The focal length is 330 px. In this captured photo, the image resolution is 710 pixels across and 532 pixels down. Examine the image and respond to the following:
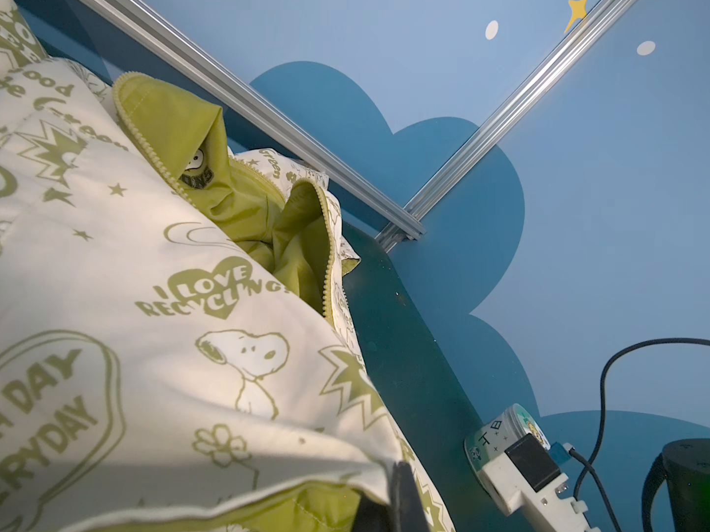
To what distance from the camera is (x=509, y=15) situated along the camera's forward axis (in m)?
0.54

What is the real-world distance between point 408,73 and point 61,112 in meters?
0.48

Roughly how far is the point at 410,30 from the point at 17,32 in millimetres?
439

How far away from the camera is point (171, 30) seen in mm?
380

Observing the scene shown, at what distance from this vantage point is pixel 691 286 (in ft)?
1.43

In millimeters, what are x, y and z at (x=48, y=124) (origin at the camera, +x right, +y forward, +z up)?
(-147, 181, 64)

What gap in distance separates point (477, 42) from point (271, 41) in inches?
13.01

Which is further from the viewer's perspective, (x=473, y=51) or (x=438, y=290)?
(x=438, y=290)

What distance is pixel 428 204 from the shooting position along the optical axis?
735 mm

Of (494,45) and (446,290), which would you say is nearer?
(494,45)

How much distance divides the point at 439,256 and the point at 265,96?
0.43 m

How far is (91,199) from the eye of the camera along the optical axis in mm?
159

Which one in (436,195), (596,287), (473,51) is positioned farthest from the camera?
(436,195)

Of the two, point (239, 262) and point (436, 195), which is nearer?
point (239, 262)

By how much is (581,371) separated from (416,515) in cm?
56.7

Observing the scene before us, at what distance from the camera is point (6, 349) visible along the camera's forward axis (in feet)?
0.35

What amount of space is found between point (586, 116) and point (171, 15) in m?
0.65

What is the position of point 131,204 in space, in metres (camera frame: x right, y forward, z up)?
(-0.101, 0.164, 0.026)

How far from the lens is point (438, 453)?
374mm

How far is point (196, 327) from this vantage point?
13.3 cm

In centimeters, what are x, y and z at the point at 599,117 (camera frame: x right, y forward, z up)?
(43.8, 56.6, 24.6)

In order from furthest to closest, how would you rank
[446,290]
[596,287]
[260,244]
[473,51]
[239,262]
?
1. [446,290]
2. [473,51]
3. [596,287]
4. [260,244]
5. [239,262]

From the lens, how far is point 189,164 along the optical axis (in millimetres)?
255
